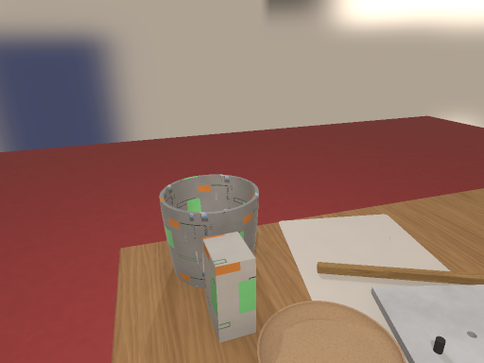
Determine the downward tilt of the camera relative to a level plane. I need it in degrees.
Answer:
21°
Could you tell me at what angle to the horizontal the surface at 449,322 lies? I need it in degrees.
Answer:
0°
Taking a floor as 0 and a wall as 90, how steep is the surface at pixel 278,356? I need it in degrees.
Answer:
0°
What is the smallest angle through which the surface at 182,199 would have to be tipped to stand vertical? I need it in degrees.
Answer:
3°
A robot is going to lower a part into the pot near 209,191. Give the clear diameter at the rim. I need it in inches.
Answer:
5 inches
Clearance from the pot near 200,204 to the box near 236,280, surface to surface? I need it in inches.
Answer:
1 inch
